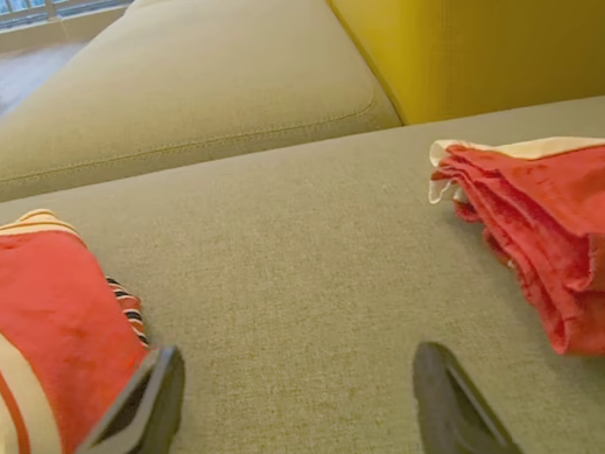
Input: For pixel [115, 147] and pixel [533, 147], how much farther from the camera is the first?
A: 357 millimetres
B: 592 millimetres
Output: A
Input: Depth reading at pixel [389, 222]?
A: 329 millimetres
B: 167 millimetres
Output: A
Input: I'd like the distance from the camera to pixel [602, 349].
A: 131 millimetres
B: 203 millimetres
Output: B
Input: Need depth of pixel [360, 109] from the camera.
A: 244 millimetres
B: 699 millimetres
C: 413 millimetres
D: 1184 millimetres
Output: B
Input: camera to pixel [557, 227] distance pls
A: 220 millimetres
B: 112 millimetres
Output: A
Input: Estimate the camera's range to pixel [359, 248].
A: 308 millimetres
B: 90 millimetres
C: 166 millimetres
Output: A
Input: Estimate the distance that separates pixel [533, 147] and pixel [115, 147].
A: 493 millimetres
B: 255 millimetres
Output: A
